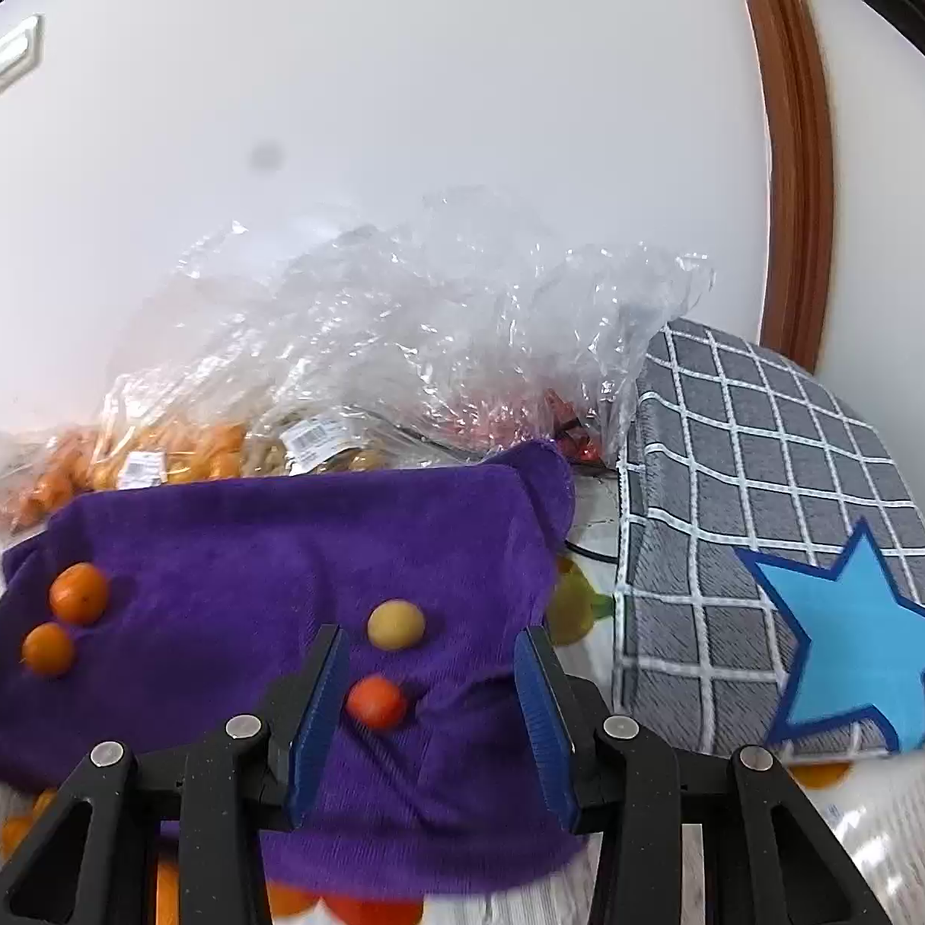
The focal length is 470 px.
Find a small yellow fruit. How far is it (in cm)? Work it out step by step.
Position in the image: (395, 625)
Edge pixels: (366, 625), (425, 625)
Span in pixels = 425 − 366 = 59 px
True span ≈ 2.7 cm
Distance from the camera = focal length × true span / span in pixels = 470 × 2.7 / 59 = 21.5 cm
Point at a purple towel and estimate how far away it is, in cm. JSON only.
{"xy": [271, 564], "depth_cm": 26.4}
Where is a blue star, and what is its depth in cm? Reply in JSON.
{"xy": [804, 594], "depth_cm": 18.5}
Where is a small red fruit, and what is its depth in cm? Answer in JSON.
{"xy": [376, 703], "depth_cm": 17.2}
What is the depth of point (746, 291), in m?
0.390
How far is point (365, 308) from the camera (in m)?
0.321
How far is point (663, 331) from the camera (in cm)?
29.9
